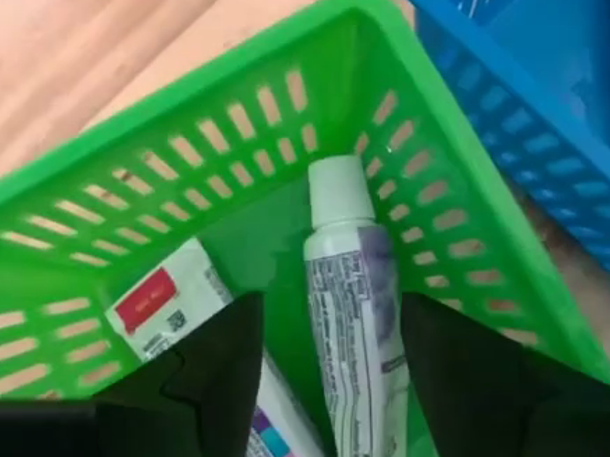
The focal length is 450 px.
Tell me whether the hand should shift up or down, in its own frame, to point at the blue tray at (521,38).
For pointing at the blue tray at (521,38), the required vertical shift in the gripper's own frame is up.
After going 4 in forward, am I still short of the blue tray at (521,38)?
No
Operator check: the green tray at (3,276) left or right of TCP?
Aligning the TCP with the green tray at (3,276) requires a shift to the left.
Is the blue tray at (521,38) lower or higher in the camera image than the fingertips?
The blue tray at (521,38) is higher in the camera image.
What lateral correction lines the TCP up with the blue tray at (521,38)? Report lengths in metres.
Measured left/right from the fingertips, the blue tray at (521,38) sits 0.060 m right.
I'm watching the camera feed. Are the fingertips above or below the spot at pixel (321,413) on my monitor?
The fingertips appear above the spot at pixel (321,413) in the shot.
